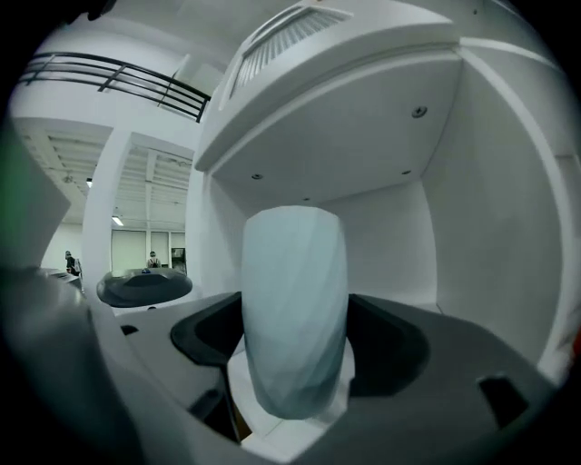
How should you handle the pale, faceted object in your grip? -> Grip gently and keep it upright
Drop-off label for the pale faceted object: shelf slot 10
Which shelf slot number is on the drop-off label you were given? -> The label says shelf slot 10.
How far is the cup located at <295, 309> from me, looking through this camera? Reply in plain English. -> Its depth is about 63 mm.
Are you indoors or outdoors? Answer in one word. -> Indoors
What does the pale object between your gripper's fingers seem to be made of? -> Ceramic or plastic, perhaps
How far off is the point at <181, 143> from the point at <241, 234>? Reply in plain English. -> Around 1922 mm.
